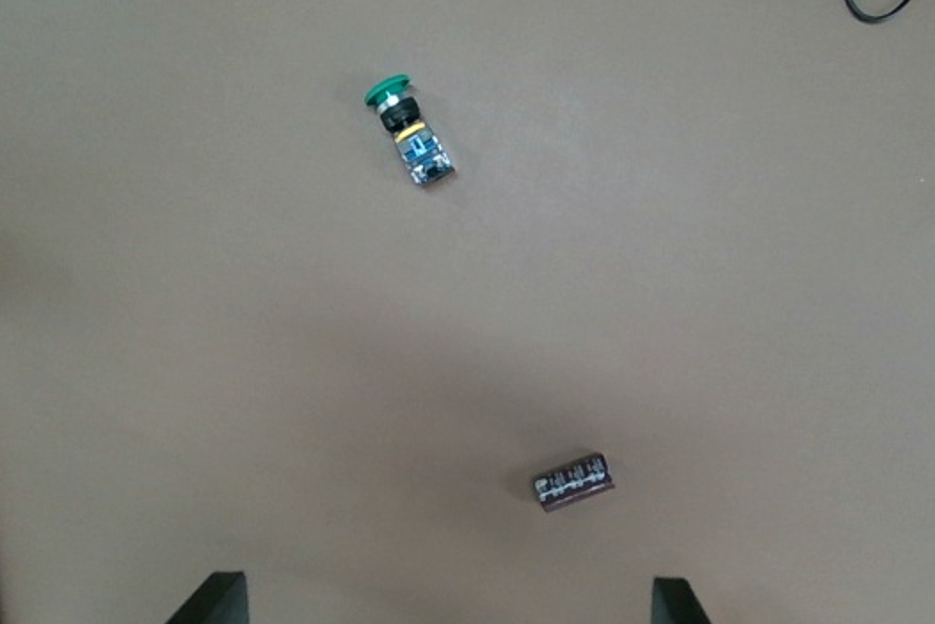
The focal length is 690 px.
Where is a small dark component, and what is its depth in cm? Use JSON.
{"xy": [578, 479], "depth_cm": 55.7}
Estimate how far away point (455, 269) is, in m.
0.555
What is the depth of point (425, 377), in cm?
56.9
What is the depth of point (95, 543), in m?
0.594
